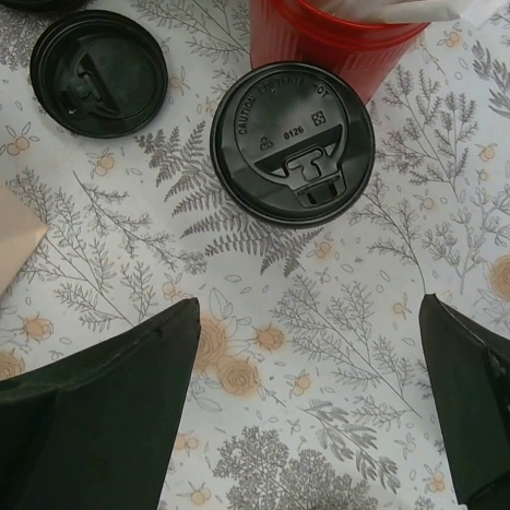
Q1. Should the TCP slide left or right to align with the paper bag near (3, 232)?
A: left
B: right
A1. A

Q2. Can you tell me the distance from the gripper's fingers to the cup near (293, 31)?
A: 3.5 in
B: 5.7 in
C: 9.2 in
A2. B

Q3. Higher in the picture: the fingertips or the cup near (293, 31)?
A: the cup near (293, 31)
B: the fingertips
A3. A

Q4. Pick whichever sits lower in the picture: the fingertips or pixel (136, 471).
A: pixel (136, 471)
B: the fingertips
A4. A

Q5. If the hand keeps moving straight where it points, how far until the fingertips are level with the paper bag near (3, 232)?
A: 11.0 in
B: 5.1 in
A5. B

